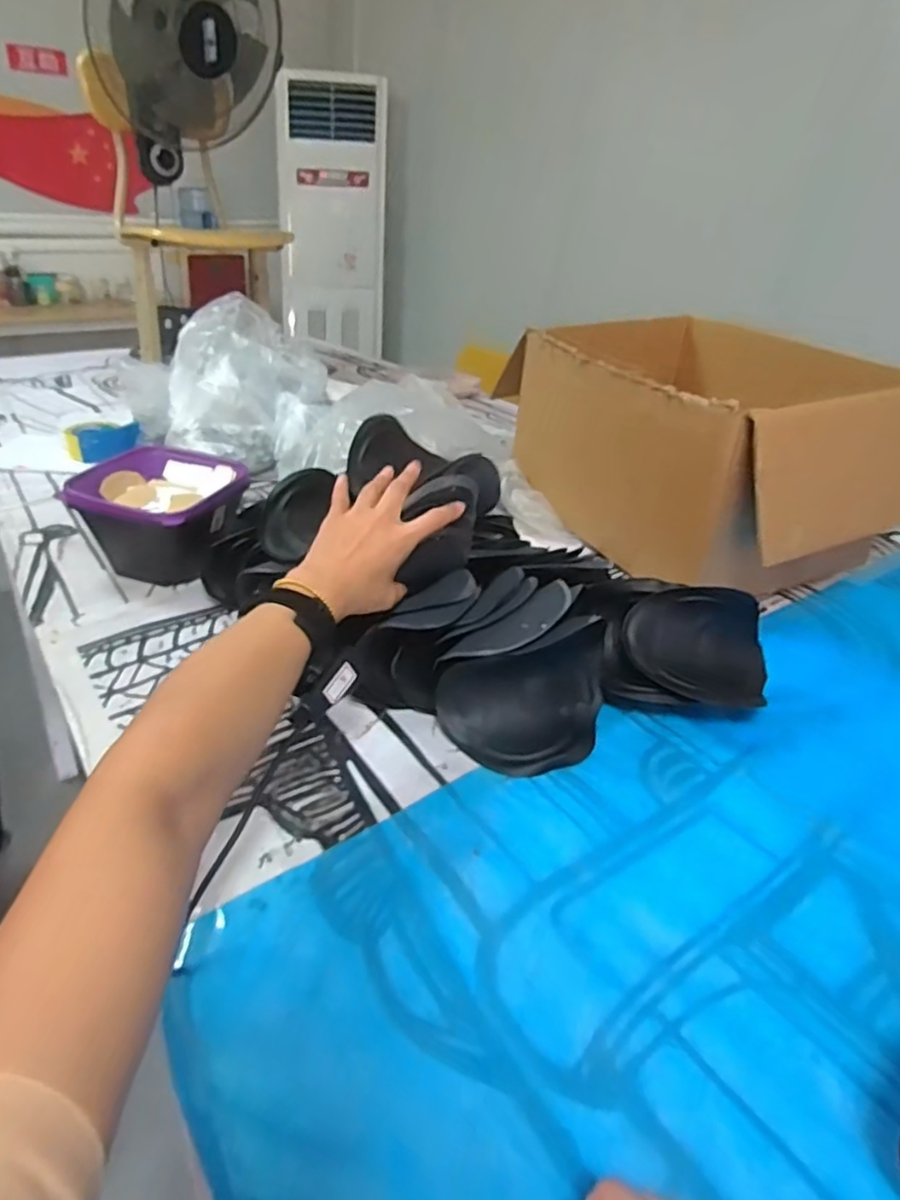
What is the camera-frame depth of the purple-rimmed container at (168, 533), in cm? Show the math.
Edges: (60, 490), (246, 490)
Physical size across the line of sight ≈ 24.4 cm
Size in the image = 246 − 60 = 186 px
Focal length ≈ 680 px
Depth = focal length × physical size ÷ size in the image = 680 × 24.4 ÷ 186 = 89.2 cm
